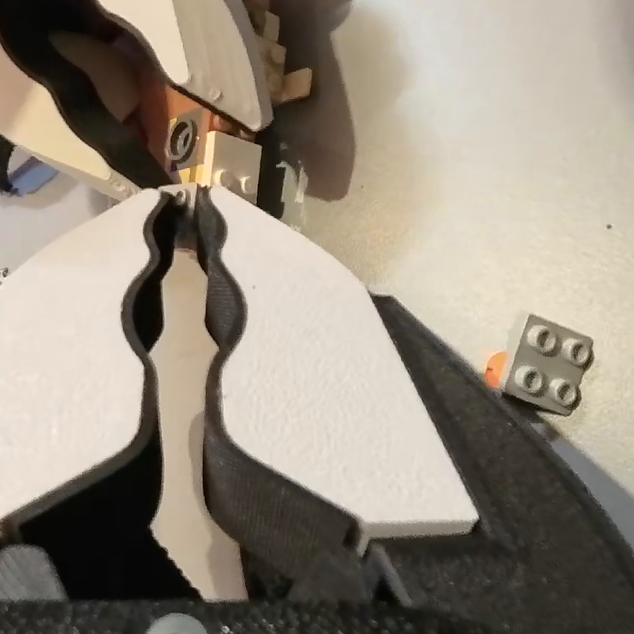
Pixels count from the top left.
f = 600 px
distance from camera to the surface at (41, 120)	13.4 centimetres
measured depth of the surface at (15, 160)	21.1 centimetres
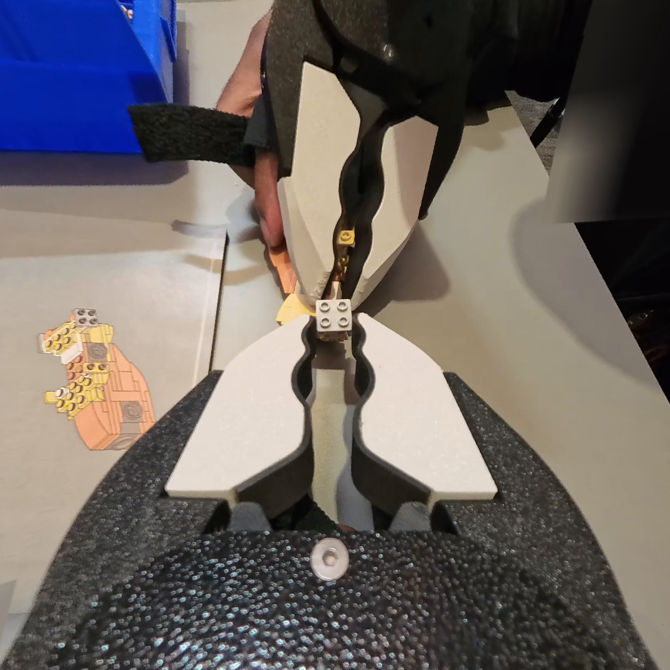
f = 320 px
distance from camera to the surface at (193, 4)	30.1 centimetres
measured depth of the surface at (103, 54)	16.0 centimetres
